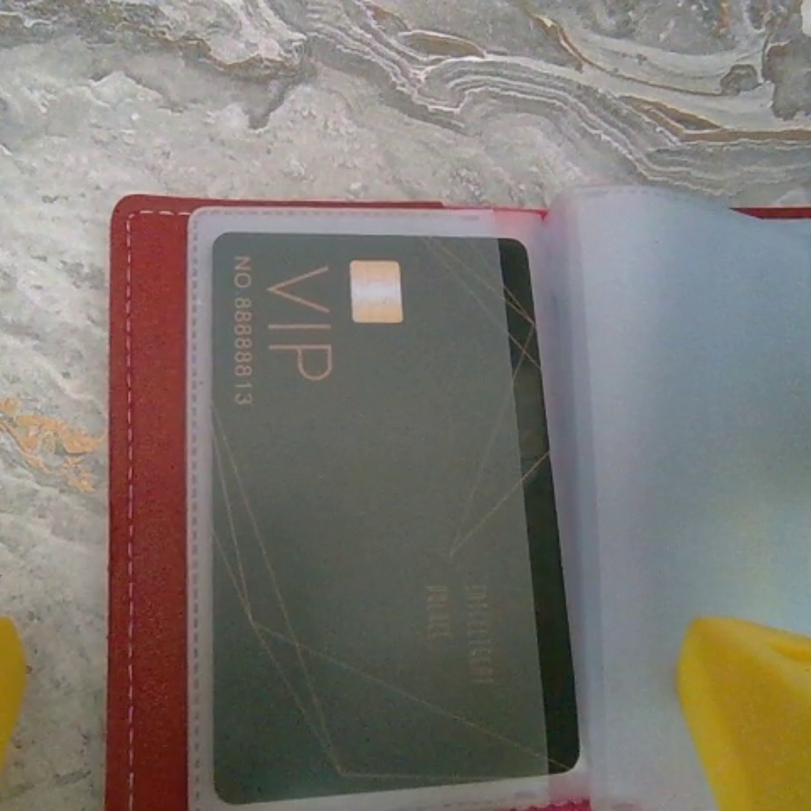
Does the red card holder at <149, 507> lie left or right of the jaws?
Left
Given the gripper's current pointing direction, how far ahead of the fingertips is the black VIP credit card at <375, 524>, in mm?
20 mm
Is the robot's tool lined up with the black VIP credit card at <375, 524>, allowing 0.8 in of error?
Yes
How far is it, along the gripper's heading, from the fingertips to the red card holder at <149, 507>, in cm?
1.9 cm
